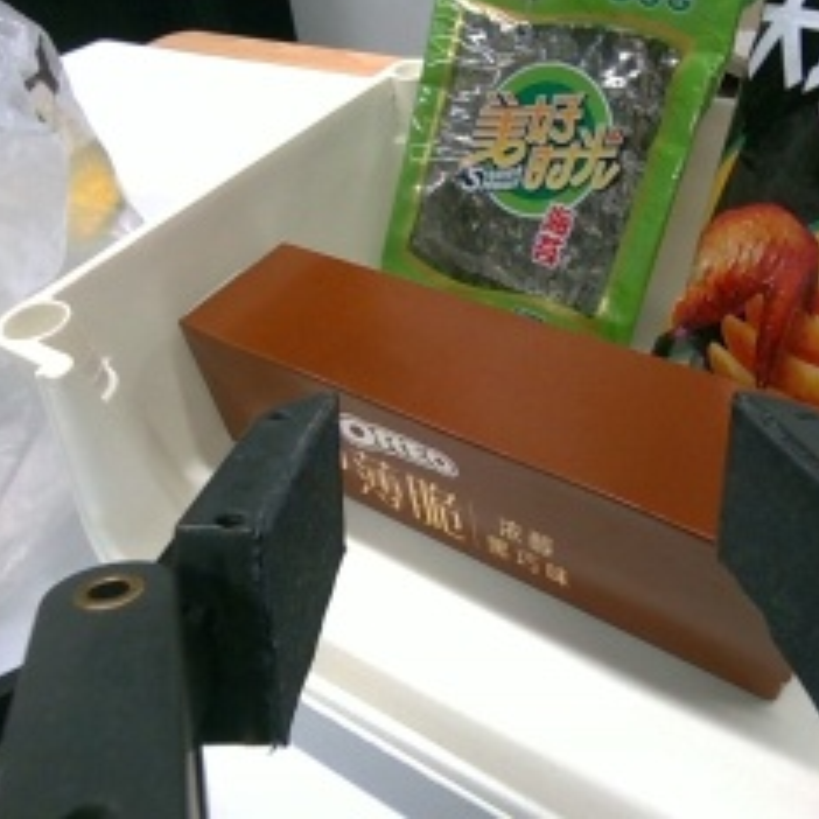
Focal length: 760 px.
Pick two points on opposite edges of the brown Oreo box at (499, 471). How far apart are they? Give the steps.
Physical span ≈ 6.5 cm
Edges: (462, 548), (566, 334)
Span in pixels = √((566 − 462)² + (548 − 334)²) = 238 px
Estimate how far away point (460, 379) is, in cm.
19.4
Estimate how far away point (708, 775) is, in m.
0.17
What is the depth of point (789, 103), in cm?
17.8
